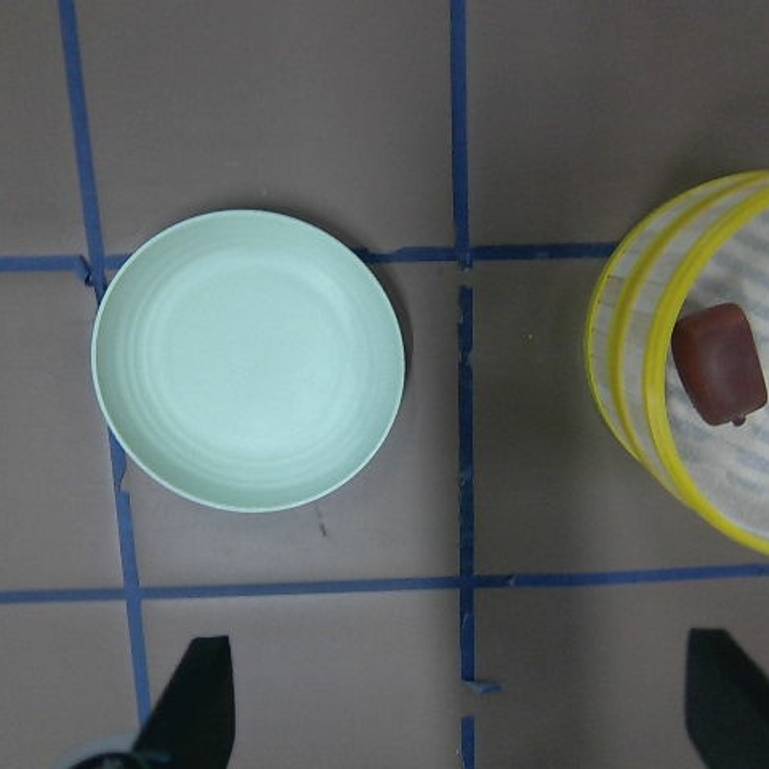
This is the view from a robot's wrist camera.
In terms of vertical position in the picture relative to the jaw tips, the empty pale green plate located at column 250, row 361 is further up.
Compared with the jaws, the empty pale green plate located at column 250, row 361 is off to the left.
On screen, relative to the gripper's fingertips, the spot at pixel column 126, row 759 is lower.
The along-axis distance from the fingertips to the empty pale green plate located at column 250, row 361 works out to 34.4 cm.
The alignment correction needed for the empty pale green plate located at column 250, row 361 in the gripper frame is 11.3 cm left and 3.6 cm up.
